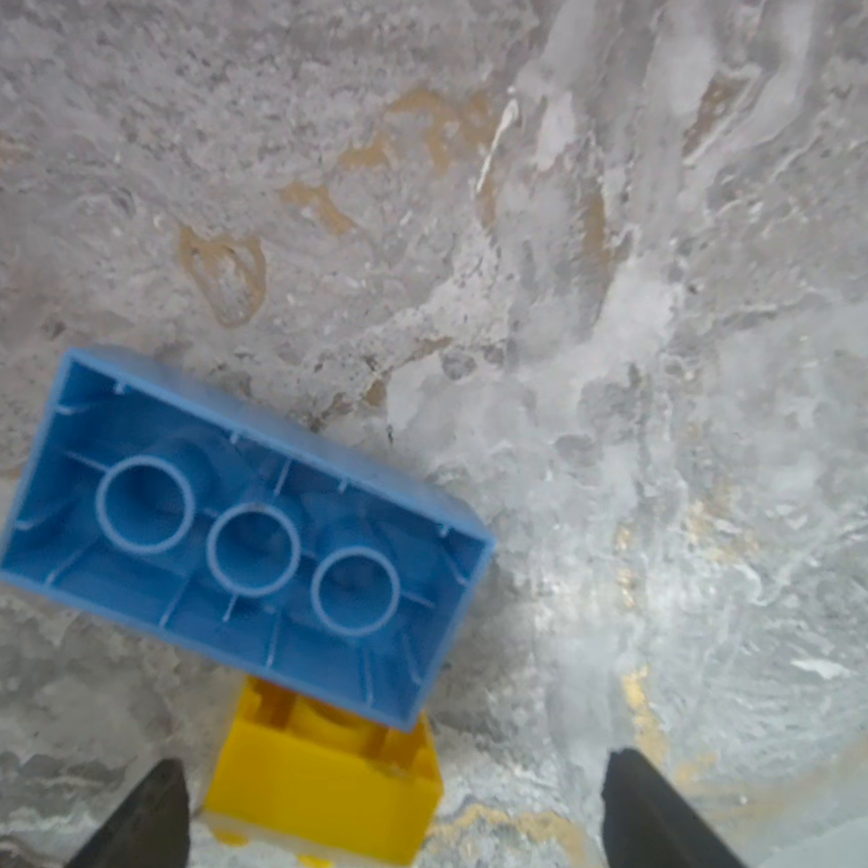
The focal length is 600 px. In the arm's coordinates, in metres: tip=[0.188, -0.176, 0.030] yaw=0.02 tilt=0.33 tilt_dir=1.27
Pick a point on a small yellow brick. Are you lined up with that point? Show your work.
Small yellow brick: at (327, 799)
Going straight down, the gripper lands at: (391, 794)
Gap right in the image: about -0.010 m
Gap up in the image: about 0.004 m
Image right, in the arm's axes = (cos(yaw), sin(yaw)) = (cos(0.02), sin(0.02)) = (1.000, 0.020)
Image up, in the arm's axes = (-sin(yaw), cos(yaw)) = (-0.020, 1.000)
Move = gap right * image right + gap up * image up = -0.010 * (1.000, 0.020) + 0.004 * (-0.020, 1.000) = (-0.010, 0.004) m
Target = tip + move = (0.188, -0.176) + (-0.010, 0.004) = (0.178, -0.172) m
Distance to move = sqrt((-0.010)^2 + 0.004^2) = 0.011 m
Lined up (within 0.02 m)? 0.011 < 0.02, so yes
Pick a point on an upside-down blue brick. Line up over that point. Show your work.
Upside-down blue brick: at (244, 534)
Going straight down, the gripper lands at: (391, 794)
Gap right in the image: about -0.022 m
Gap up in the image: about 0.039 m
Image right, in the arm's axes = (cos(yaw), sin(yaw)) = (cos(0.02), sin(0.02)) = (1.000, 0.020)
Image up, in the arm's axes = (-sin(yaw), cos(yaw)) = (-0.020, 1.000)
Move = gap right * image right + gap up * image up = -0.022 * (1.000, 0.020) + 0.039 * (-0.020, 1.000) = (-0.023, 0.039) m
Target = tip + move = (0.188, -0.176) + (-0.023, 0.039) = (0.165, -0.137) m
Distance to move = sqrt((-0.023)^2 + 0.039^2) = 0.045 m
Lined up to begin with (within 0.02 m)? 0.045 >= 0.02, so no
